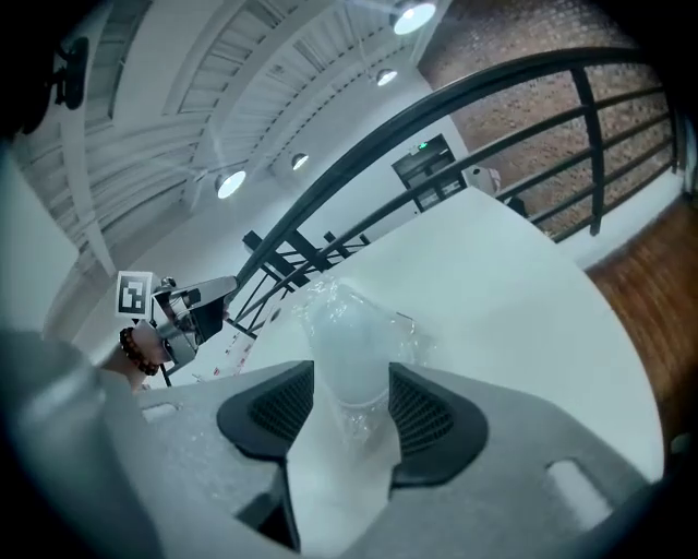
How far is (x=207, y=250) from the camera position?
249.2cm

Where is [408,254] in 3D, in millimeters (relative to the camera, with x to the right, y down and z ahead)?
(107, -48, 296)

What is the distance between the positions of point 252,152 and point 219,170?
3.452 ft

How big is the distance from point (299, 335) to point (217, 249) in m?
3.442

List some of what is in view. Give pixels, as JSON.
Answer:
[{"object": "crinkled bag", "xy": [352, 328]}]

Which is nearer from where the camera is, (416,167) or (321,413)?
(321,413)

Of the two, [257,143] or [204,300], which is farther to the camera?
[257,143]

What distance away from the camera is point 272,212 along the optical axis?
422.9cm

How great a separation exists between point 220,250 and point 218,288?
11.395 feet

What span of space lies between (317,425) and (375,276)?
0.265 m

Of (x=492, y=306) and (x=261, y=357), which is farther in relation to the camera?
(x=261, y=357)

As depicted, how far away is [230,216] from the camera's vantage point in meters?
3.121

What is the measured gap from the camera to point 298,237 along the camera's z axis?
0.705m

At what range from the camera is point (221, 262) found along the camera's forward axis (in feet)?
8.721

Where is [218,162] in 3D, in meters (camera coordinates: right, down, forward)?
(-2.720, -2.433, 2.402)

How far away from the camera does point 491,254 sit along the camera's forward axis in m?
0.176

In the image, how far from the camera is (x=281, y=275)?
94.15 inches

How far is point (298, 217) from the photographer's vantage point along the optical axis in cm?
61.9
